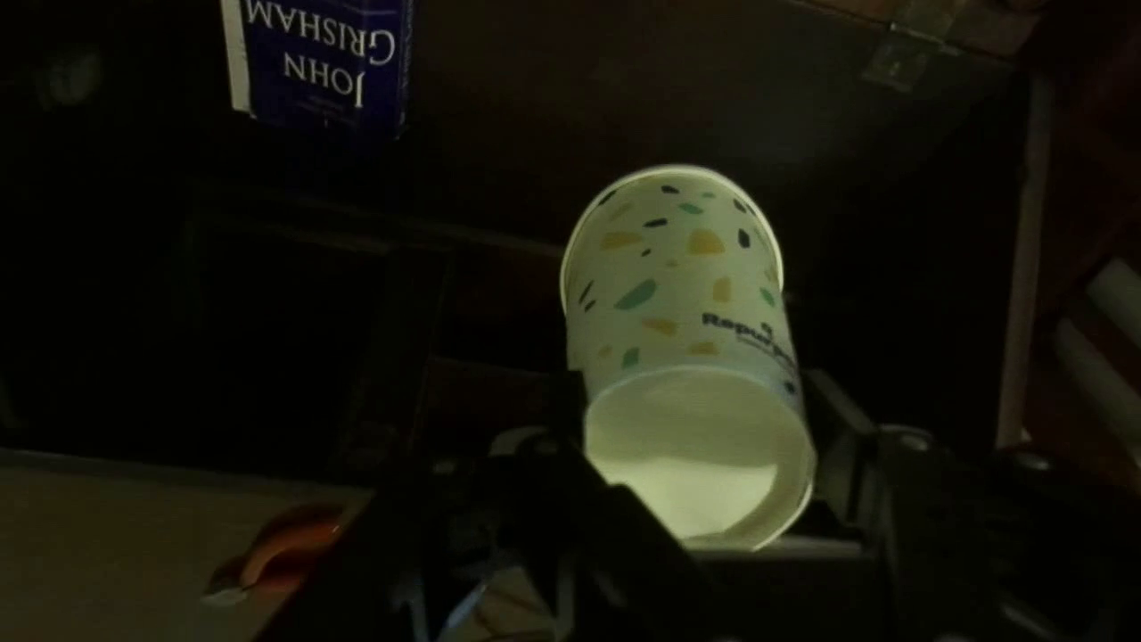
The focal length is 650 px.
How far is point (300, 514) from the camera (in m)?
0.332
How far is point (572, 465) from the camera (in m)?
0.116
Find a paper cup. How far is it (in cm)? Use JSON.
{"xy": [679, 341], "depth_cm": 15.1}
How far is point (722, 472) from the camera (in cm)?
15.9
